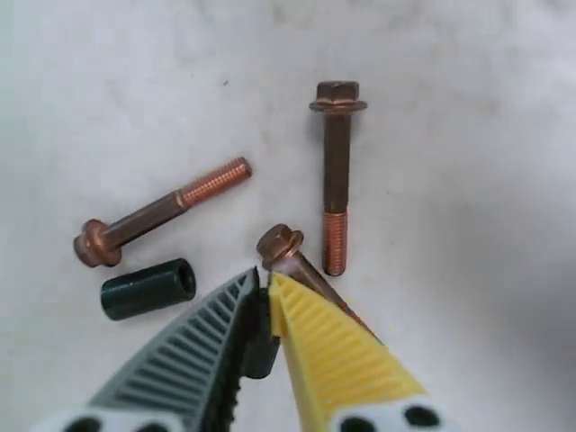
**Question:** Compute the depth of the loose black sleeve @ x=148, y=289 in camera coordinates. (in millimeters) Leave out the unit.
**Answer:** 171

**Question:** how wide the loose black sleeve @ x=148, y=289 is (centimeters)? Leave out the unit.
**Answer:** 2

